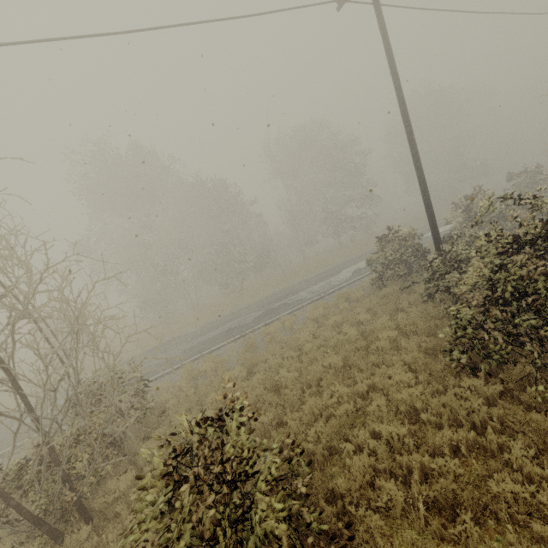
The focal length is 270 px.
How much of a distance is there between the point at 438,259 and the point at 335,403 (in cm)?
610

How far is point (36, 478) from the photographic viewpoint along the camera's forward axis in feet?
20.2

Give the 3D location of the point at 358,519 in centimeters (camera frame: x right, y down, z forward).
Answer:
(128, 374, 417)

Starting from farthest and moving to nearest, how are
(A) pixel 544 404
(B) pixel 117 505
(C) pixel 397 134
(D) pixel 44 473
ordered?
(C) pixel 397 134, (B) pixel 117 505, (D) pixel 44 473, (A) pixel 544 404

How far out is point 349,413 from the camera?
21.5 feet

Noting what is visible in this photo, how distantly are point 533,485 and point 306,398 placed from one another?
4.78 metres

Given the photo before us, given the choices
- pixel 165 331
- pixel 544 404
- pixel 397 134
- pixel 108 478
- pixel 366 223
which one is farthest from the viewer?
pixel 397 134

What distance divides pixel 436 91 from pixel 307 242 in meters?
25.5

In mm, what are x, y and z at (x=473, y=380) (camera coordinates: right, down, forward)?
(4578, 2451, 6301)

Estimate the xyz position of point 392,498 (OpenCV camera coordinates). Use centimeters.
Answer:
(196, 372, 454)

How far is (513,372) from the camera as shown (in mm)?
5742

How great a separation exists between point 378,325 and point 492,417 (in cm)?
506

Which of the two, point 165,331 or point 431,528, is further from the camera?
point 165,331

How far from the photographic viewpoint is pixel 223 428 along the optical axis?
426cm

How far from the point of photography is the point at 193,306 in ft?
92.5

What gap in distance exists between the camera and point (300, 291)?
65.7ft

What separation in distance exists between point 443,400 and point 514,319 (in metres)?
2.16

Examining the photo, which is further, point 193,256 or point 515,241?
point 193,256

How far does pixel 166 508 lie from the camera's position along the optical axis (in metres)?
3.64

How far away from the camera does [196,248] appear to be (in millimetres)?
29266

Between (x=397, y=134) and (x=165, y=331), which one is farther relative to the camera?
(x=397, y=134)

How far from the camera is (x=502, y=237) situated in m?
5.76
